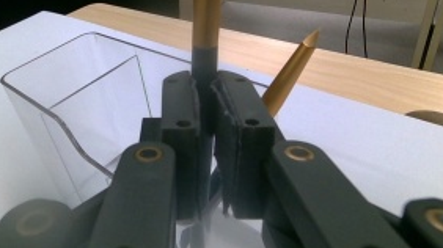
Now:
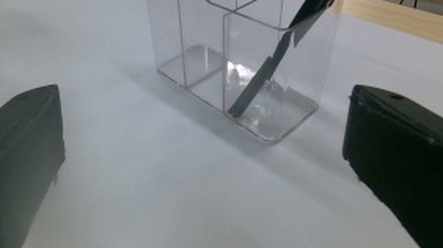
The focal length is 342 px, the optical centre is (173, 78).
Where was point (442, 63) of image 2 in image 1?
[416, 147]
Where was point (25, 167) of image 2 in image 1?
on the gripper
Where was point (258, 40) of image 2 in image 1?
hidden
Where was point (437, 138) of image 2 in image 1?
on the gripper
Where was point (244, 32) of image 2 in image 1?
hidden
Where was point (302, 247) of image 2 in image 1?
out of view
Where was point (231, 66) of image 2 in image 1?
hidden
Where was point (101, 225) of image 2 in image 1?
out of view
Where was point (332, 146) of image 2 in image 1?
out of view
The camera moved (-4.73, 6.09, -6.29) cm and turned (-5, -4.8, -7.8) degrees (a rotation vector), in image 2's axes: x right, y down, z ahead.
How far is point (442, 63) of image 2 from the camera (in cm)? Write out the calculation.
Same point in image 1: (416, 147)
Lens distortion: small
Corrected for the turn = (416, 147) rotated by (5, 4.8, 7.8) degrees = (446, 156)
Disparity in y = 156 − 63 = 93 px
Pixels from centre = 156 − 78 = 78 px
Depth = (focal length × move down − pixels from centre × move ahead) ÷ disparity = (342 × 6.09 − 78 × (-6.29)) ÷ 93 = (2082.78 − (-490.62)) ÷ 93 = 2573.4 ÷ 93 = 27.7 cm
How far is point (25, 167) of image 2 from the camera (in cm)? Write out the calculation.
Same point in image 1: it moves with the camera, so can't triangulate
Depth by eye ≈ 6.7 cm
